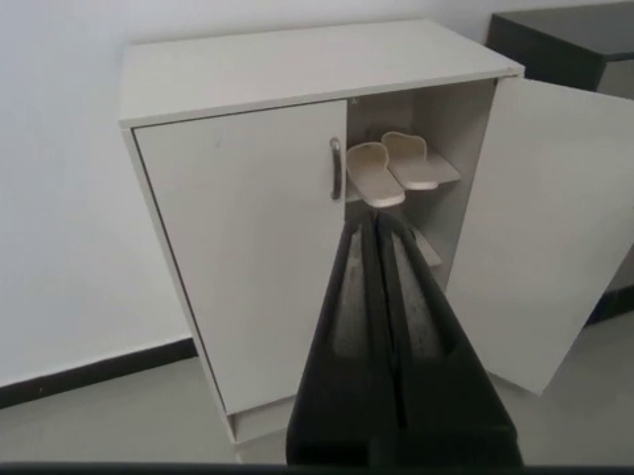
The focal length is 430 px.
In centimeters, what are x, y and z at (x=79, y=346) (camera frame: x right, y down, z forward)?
(-58.9, 27.2, 110.2)

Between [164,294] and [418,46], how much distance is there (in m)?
0.796

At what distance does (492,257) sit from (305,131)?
1.562 ft

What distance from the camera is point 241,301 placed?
2.384ft

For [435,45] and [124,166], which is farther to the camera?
[124,166]

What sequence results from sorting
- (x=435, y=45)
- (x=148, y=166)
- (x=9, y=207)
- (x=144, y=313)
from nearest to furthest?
(x=148, y=166)
(x=435, y=45)
(x=9, y=207)
(x=144, y=313)

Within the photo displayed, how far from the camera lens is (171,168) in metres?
0.539

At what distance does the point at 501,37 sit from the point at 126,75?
28.51 inches

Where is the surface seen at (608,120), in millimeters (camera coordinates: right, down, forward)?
(409, -164, 584)

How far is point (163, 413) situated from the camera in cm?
111.8

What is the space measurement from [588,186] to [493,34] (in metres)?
0.433

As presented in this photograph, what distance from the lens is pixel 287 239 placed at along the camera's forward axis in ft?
2.221

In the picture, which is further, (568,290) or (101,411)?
(101,411)

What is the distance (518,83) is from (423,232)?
459 mm

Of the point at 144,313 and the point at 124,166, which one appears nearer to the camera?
the point at 124,166

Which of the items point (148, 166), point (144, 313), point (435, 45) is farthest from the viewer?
point (144, 313)

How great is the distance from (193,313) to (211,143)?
29.1cm

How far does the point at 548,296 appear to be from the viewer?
2.653ft

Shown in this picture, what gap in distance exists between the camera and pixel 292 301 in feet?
2.545

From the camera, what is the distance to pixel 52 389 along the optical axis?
3.753 feet

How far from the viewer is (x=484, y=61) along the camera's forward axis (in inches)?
25.06

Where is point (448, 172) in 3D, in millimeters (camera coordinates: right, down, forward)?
(259, -128, 840)

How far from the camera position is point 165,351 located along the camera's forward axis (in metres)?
1.189
